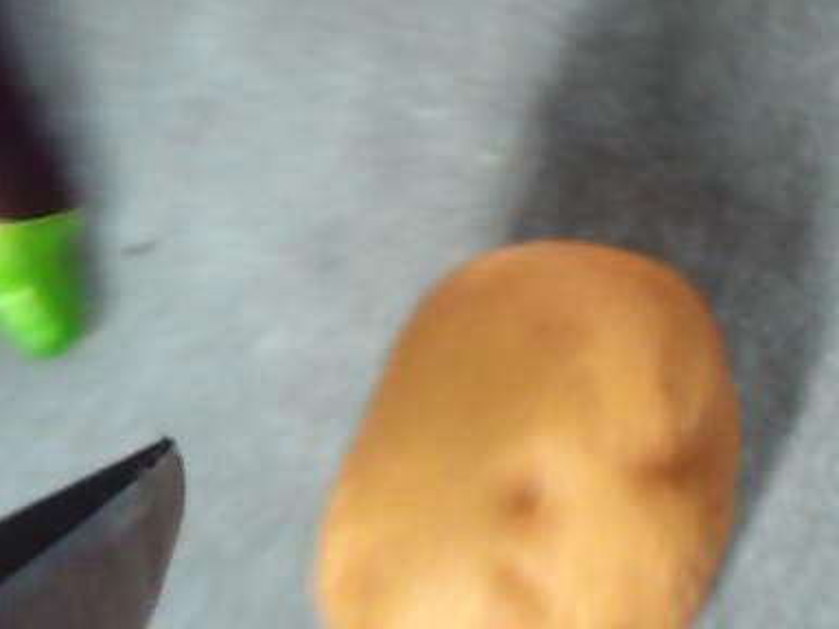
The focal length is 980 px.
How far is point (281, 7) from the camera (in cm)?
19.6
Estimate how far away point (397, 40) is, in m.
0.190
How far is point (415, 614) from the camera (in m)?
0.147
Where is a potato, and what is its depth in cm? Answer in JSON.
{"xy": [531, 509], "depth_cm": 13.6}
